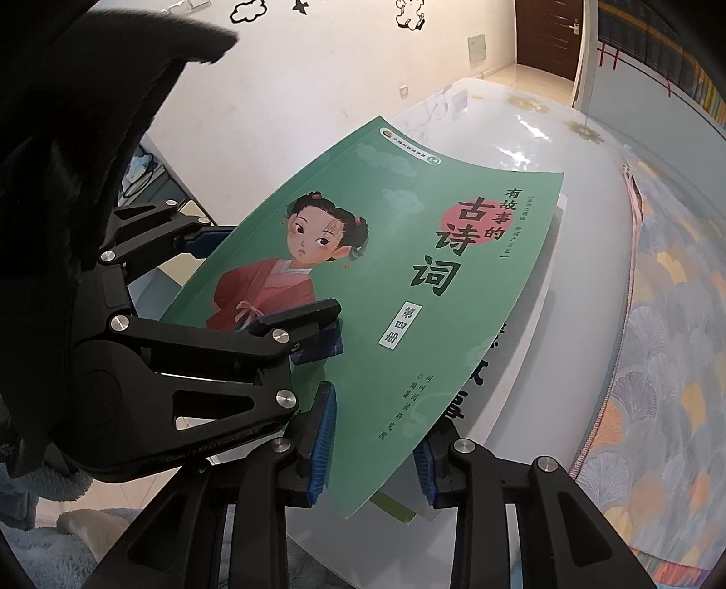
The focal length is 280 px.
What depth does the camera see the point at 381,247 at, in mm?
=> It's 151 millimeters away.
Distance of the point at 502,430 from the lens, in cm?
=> Somewhere near 14.8 centimeters.
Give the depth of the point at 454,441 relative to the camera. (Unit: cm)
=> It's about 7.5 centimeters away.
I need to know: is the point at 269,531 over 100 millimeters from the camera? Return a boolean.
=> False
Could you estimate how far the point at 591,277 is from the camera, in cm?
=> Estimated at 17.6 centimeters.
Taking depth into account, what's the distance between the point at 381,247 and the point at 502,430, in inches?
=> Roughly 5.2 inches in a straight line.
